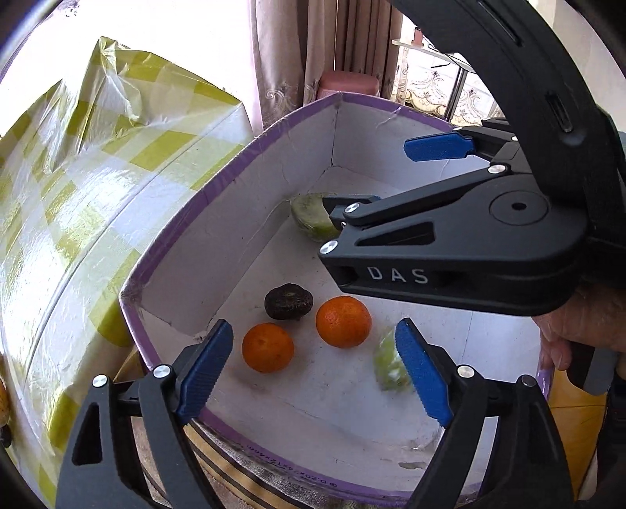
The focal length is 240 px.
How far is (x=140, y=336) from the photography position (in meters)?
0.093

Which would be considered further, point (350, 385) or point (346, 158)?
point (346, 158)

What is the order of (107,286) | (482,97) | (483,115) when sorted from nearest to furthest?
(107,286) → (482,97) → (483,115)

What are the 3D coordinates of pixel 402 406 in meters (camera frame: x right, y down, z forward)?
(0.078, 0.130, 0.175)

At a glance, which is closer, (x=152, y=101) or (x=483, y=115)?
(x=152, y=101)

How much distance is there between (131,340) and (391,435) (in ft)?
0.707

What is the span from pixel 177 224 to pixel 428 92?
1817 millimetres

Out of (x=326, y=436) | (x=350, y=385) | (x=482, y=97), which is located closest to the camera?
(x=326, y=436)

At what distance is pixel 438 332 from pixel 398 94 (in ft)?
5.154

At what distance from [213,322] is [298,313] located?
0.084m

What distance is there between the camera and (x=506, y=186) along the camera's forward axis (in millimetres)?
49

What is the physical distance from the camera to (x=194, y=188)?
0.150 m

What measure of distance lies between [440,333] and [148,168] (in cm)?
31.7

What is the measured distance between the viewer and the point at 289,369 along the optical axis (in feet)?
0.628

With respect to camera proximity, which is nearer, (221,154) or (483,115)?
(221,154)

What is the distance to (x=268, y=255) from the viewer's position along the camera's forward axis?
25.1cm

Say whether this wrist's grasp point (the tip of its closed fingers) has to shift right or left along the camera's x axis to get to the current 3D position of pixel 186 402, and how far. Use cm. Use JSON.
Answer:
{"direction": "left", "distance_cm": 4.1}

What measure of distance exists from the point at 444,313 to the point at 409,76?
1713 millimetres

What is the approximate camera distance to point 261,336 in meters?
0.177

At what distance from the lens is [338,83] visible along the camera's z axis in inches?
33.91

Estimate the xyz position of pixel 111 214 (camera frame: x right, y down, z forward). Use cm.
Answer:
(-16.2, -3.6, 13.9)

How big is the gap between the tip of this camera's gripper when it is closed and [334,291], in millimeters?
103

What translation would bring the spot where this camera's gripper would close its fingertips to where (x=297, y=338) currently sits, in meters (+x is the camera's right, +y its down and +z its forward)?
(-0.015, 0.034, 0.075)

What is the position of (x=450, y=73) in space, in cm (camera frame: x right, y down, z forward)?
(89.5, -122.2, 103.2)

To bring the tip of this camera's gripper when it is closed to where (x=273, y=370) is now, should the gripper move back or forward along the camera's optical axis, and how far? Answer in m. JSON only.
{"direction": "forward", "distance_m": 0.043}

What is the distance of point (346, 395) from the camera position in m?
0.181

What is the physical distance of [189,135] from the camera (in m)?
0.189
